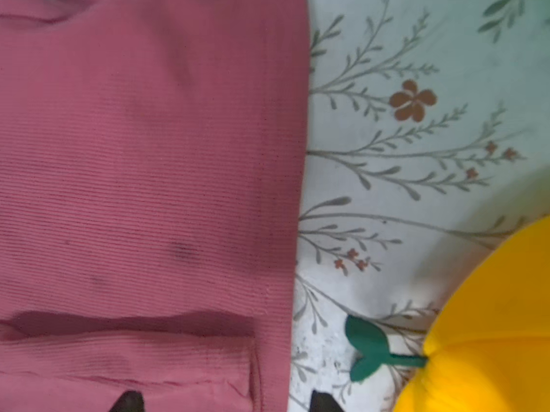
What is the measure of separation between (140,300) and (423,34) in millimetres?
149

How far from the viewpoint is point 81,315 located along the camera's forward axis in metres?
0.137

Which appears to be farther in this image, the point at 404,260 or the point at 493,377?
the point at 404,260

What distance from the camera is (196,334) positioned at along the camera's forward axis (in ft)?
0.454

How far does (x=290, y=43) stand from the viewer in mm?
129

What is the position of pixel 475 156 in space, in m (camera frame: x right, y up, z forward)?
(0.072, 0.016, 0.134)

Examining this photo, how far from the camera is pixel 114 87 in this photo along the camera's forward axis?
0.422ft

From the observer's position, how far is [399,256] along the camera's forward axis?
0.450 ft

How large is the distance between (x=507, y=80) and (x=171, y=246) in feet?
0.450

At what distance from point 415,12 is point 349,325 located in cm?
10.5

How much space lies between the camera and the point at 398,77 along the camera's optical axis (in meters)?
0.131

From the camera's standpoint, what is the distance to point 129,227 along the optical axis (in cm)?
13.4

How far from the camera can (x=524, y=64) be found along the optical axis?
0.131m

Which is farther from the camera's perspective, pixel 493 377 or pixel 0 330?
pixel 0 330

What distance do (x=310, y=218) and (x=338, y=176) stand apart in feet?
0.062

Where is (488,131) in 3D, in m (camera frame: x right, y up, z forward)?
(0.075, 0.024, 0.133)

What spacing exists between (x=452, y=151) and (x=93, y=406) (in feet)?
0.613

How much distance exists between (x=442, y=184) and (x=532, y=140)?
0.032m

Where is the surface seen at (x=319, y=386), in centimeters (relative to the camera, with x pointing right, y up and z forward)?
(1.9, -7.4, 14.3)

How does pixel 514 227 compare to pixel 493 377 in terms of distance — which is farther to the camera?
pixel 514 227

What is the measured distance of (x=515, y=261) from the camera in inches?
4.73
